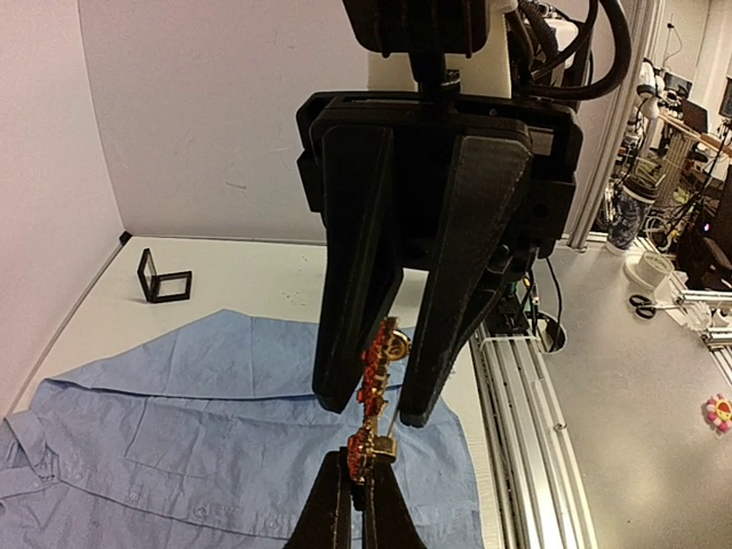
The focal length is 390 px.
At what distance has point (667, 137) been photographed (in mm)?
2260

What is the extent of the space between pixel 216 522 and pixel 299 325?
0.327 meters

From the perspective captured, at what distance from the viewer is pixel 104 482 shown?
0.364m

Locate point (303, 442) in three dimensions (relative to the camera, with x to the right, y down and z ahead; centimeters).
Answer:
(-6.3, 21.3, 44.4)

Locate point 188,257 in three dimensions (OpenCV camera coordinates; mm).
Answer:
(-337, -21, 738)

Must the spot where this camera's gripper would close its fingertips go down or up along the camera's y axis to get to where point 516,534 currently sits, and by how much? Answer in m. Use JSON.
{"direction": "down", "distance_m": 0.253}

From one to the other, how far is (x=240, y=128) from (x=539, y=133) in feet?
2.187

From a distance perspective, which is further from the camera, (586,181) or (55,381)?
(586,181)

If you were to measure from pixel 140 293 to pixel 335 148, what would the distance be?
2.204 feet

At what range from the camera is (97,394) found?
465 millimetres

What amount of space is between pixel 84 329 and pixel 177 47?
533mm

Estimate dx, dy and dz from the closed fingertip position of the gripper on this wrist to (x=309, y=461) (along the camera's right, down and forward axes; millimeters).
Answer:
(-54, 177, 330)

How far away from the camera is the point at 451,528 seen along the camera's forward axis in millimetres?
355

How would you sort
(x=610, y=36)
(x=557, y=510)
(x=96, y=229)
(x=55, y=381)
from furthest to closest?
(x=96, y=229) > (x=610, y=36) > (x=55, y=381) > (x=557, y=510)

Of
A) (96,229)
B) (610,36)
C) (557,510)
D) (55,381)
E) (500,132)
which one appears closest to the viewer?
(500,132)

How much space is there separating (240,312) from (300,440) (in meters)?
0.259

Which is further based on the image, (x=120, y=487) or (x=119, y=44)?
(x=119, y=44)

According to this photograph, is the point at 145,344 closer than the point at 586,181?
Yes

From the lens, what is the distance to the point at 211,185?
2.496 ft

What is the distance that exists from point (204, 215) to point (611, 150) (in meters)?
0.875

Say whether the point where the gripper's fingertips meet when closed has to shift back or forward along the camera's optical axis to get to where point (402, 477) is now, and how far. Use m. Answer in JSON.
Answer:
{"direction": "forward", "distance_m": 0.318}

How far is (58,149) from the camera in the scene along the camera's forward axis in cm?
55.6

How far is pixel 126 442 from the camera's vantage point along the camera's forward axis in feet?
1.364

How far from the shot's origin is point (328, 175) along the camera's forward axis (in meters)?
0.112

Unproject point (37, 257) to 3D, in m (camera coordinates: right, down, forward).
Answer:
(-0.556, -0.018, 0.524)

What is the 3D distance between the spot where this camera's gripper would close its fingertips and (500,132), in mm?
102

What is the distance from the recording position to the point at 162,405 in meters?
0.467
